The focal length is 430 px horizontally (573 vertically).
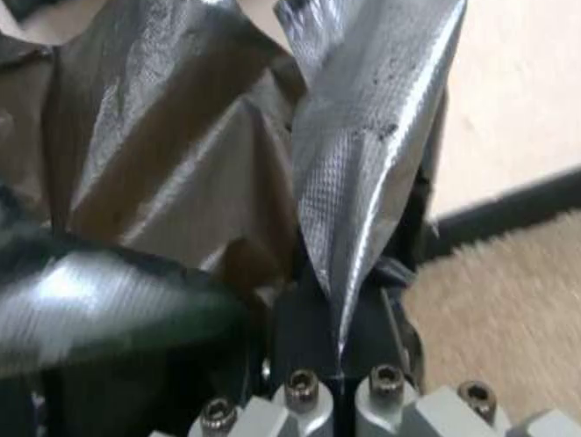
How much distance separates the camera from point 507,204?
581 millimetres

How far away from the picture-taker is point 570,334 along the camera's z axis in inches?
18.62

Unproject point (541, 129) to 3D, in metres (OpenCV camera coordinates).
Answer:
(0.312, -0.083, 0.526)

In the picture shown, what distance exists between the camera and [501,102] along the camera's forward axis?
0.505 meters

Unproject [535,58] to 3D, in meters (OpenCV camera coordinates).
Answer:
(0.277, -0.135, 0.479)

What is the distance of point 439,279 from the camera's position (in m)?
0.579

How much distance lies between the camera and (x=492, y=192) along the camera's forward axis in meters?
0.571

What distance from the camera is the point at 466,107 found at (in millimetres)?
506

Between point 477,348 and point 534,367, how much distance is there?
0.060m

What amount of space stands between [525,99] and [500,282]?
17.1cm

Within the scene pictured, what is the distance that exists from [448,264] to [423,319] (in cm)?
7.9

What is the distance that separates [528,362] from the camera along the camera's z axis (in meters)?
0.471

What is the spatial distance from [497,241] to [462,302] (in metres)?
0.094

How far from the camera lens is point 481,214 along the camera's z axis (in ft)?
1.905

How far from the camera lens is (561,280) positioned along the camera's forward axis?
0.512 meters

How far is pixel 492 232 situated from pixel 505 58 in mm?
187

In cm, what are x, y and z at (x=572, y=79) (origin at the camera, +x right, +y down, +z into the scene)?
(33.0, -12.2, 49.4)
